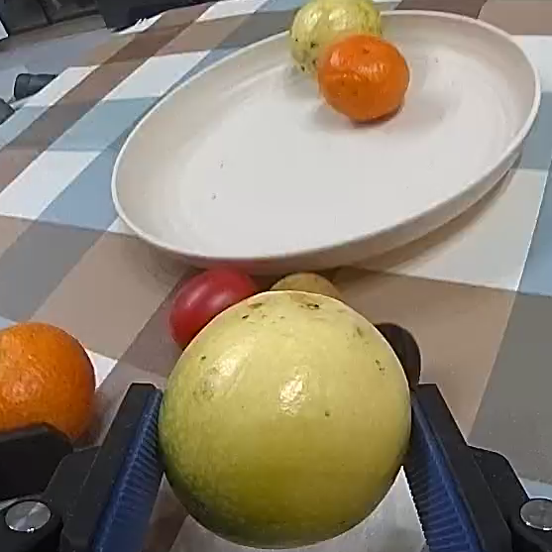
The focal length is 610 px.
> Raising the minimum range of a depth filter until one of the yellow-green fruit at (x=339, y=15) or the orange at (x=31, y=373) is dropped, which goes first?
the orange
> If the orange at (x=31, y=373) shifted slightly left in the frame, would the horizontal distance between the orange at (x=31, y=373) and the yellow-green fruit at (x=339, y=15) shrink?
no
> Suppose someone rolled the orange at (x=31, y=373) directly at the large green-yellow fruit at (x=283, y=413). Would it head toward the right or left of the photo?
right
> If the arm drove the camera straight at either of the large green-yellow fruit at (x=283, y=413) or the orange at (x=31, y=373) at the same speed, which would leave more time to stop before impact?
the orange
